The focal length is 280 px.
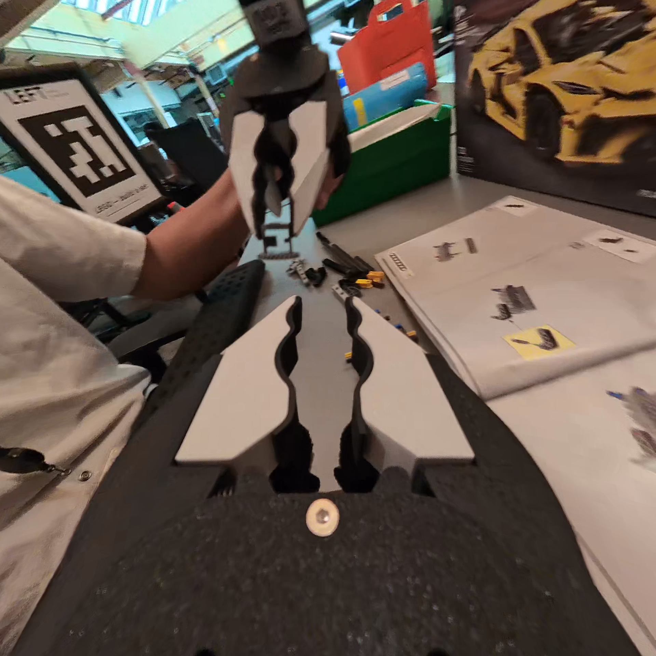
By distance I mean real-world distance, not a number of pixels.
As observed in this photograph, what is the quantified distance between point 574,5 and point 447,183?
24.0cm

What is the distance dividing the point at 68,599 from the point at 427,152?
583mm

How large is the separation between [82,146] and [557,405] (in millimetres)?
940

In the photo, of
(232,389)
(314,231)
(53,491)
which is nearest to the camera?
(232,389)

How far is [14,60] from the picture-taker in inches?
163.74

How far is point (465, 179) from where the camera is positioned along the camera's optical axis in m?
0.468

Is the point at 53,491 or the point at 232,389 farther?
the point at 53,491

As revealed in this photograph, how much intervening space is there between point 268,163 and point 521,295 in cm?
24.1

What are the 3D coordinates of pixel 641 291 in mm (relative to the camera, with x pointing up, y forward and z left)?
(27, 202, -230)

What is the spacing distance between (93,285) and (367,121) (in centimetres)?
112.0

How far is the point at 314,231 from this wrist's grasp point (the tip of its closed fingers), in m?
0.440

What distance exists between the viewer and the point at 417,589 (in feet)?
0.136

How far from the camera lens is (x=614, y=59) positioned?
0.237m

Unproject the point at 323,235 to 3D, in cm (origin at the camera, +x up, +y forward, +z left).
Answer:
(16.7, 49.9, 0.9)

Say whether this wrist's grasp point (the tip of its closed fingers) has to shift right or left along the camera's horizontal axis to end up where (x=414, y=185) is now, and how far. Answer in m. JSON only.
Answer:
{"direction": "right", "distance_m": 0.161}

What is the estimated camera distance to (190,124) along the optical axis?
1375mm

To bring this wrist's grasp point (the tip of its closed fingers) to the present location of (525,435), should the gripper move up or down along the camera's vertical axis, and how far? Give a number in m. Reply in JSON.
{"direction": "down", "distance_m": 0.082}

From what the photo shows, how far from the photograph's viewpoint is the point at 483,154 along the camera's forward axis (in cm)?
41.3

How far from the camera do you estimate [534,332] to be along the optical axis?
0.207 m

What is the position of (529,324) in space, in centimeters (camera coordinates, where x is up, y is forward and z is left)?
(0.3, 21.5, -15.7)

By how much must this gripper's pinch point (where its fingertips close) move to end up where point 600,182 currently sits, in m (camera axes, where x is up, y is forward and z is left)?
(0.136, 0.135, -0.285)

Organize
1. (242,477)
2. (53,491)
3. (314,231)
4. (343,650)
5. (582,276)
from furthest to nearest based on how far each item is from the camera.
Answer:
(314,231), (53,491), (582,276), (242,477), (343,650)

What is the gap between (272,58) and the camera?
0.209 meters

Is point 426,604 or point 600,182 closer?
point 426,604

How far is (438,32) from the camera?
3.078 metres

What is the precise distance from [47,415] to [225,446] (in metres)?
0.368
